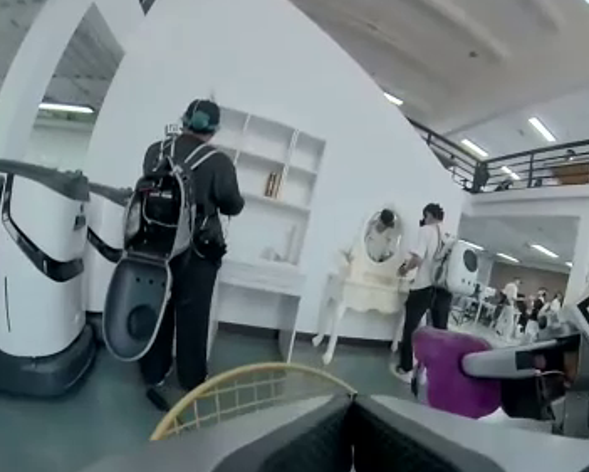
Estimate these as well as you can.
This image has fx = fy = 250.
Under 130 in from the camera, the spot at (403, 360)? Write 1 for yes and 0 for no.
1
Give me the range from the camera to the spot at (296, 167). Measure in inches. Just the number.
85.4
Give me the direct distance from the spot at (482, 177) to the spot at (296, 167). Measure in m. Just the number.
4.459
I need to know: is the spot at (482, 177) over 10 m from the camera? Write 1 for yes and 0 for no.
0
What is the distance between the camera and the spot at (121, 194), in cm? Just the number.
170.8
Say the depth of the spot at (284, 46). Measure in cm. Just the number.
221.8
